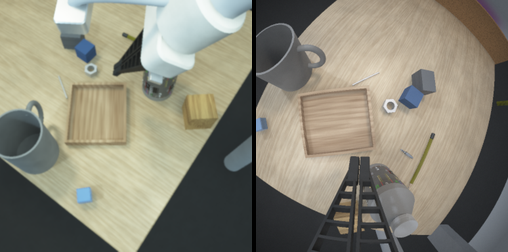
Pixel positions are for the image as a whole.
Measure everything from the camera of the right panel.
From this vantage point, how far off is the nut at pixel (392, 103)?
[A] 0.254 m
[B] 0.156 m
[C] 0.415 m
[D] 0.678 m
A
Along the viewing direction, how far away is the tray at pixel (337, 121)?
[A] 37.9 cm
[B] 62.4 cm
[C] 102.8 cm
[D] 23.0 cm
D
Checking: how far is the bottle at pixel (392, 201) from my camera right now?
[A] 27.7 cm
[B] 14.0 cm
B
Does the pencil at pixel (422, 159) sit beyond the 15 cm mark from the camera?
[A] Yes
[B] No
A
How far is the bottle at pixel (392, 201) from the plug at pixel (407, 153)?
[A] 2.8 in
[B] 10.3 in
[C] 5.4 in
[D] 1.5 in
C
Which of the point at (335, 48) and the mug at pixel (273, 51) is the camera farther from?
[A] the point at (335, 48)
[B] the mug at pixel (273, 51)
A
